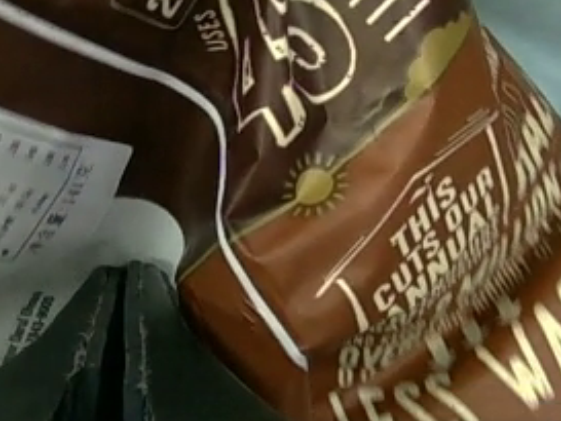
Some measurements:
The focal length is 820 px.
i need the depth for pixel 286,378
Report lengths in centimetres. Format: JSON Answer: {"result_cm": 12.1}
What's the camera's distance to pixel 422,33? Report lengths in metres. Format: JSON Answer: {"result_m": 0.117}
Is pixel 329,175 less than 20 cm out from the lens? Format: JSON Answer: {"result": true}
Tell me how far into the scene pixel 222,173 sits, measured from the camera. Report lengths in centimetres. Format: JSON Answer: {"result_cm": 12.0}
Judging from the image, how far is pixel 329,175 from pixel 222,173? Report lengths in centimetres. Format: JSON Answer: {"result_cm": 1.6}
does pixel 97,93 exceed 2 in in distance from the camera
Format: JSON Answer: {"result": true}
